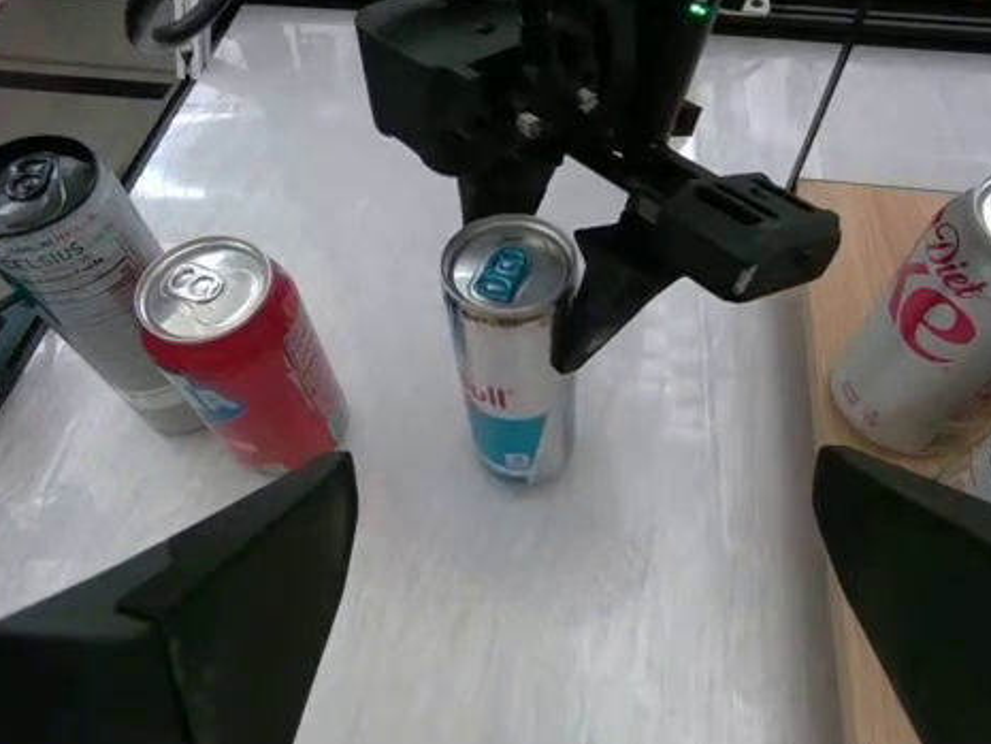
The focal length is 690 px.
> If you want to line up with the slim silver-and-blue aluminium can, is it a left or a right move? Answer in a sentence.
The side of the gripper that the slim silver-and-blue aluminium can is on is the left.
> How should I move, left or right, to get my gripper in line with the silver lid? Answer in a sentence.
In the photo, the silver lid is found to the left of the gripper.
> How far does the hand have to reach forward to get level with the slim silver-and-blue aluminium can (millimetres)? Answer in a sentence.
The approach-axis offset between the TCP and the slim silver-and-blue aluminium can is 155 mm.
> By how much should the gripper move forward to bring its tips level with the silver lid (millimetres)? Answer in a sentence.
Along the gripper's pointing direction, the silver lid lies ahead of the fingertips by 168 mm.
